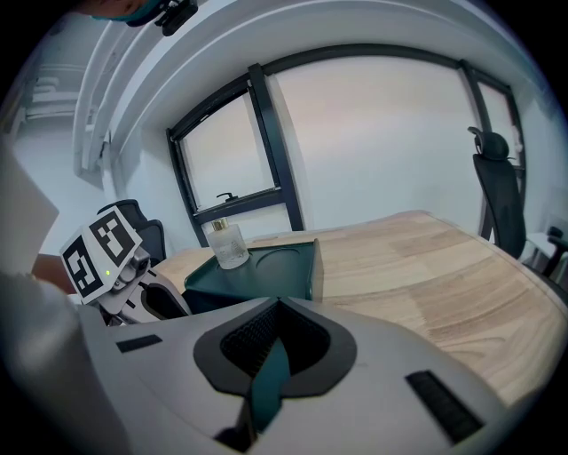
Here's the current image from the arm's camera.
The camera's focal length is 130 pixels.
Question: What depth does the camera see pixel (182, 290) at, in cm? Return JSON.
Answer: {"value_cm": 32.5}

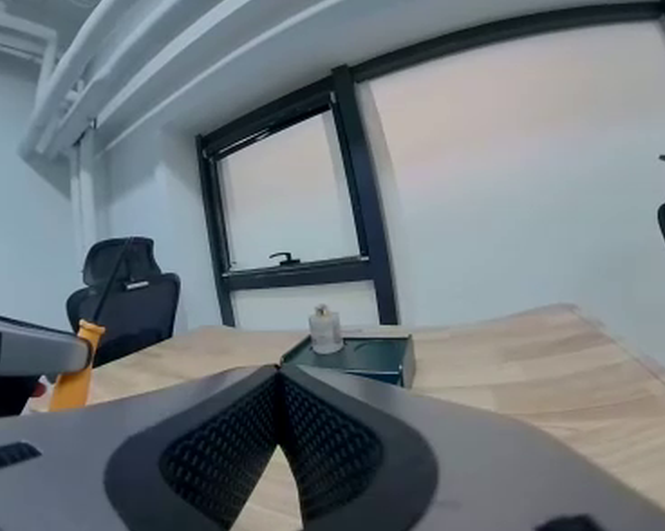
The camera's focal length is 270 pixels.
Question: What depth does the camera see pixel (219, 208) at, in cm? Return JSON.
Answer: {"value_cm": 137.0}

